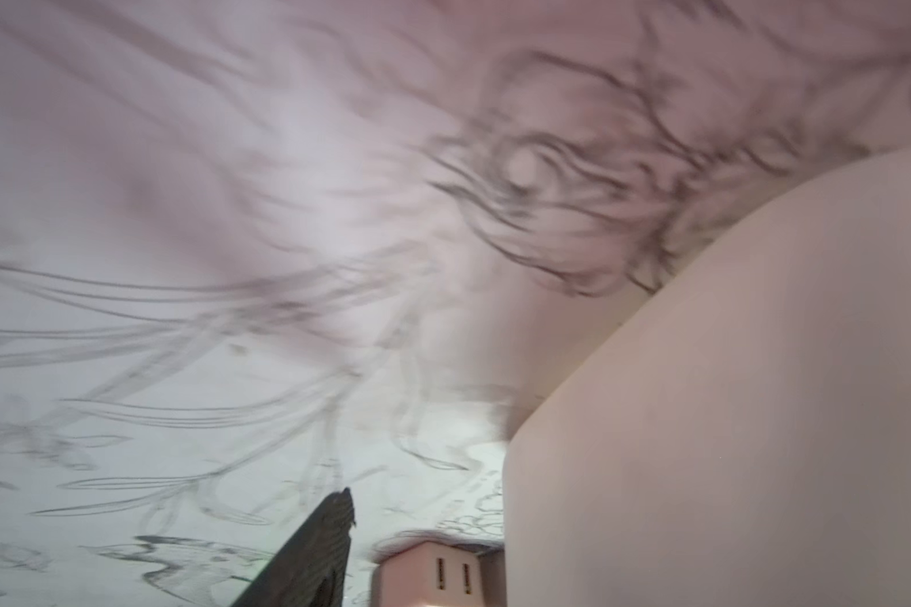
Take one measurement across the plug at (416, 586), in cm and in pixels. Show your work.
Physical span ≈ 5.1 cm
Opposite edges: (380, 587), (481, 585)
Span in the image = √((481 − 380)² + (587 − 585)²) = 101 px
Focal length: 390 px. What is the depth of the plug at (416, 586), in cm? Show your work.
Distance from the camera = focal length × physical span ÷ span in the image = 390 × 5.1 ÷ 101 = 19.7 cm
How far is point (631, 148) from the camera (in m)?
0.070
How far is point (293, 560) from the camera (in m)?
0.064
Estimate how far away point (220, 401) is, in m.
0.109
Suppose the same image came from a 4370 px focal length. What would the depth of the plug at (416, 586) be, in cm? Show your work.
Distance from the camera = focal length × physical span ÷ span in the image = 4370 × 5.1 ÷ 101 = 220.7 cm
